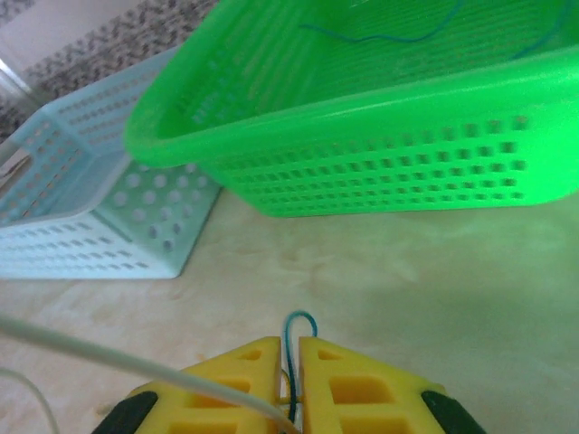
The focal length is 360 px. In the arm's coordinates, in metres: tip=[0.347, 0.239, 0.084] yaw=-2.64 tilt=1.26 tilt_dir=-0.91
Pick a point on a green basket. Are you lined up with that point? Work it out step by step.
Green basket: at (312, 122)
Where the gripper would land if lowered straight down: (374, 425)
Gap right in the image ≈ 0.020 m (as if seen from straight overhead; perspective puts the point's pixel left of the landing spot)
Gap up in the image ≈ 0.067 m
Image right, in the arm's axes = (cos(yaw), sin(yaw)) = (cos(-2.64), sin(-2.64)) = (-0.877, -0.481)
Image up, in the arm's axes = (-sin(yaw), cos(yaw)) = (0.481, -0.877)
Move = gap right × image right + gap up × image up = 0.020 × (-0.877, -0.481) + 0.067 × (0.481, -0.877) = (0.015, -0.068) m
New position = tip + move = (0.347, 0.239) + (0.015, -0.068) = (0.362, 0.171) m
Length of the move = √(0.015² + (-0.068)²) = 0.070 m
Lined up (within 0.02 m)? 0.070 ≥ 0.02, so no
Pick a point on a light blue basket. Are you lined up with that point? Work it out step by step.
Light blue basket: at (89, 212)
Where the gripper would land if lowered straight down: (374, 425)
Gap right in the image ≈ -0.113 m
Gap up in the image ≈ 0.095 m
Image right, in the arm's axes = (cos(yaw), sin(yaw)) = (cos(-2.64), sin(-2.64)) = (-0.877, -0.481)
Image up, in the arm's axes = (-sin(yaw), cos(yaw)) = (0.481, -0.877)
Move = gap right × image right + gap up × image up = -0.113 × (-0.877, -0.481) + 0.095 × (0.481, -0.877) = (0.145, -0.029) m
New position = tip + move = (0.347, 0.239) + (0.145, -0.029) = (0.492, 0.210) m
Length of the move = √(0.145² + (-0.029)²) = 0.148 m
Lined up (within 0.02 m)? 0.148 ≥ 0.02, so no
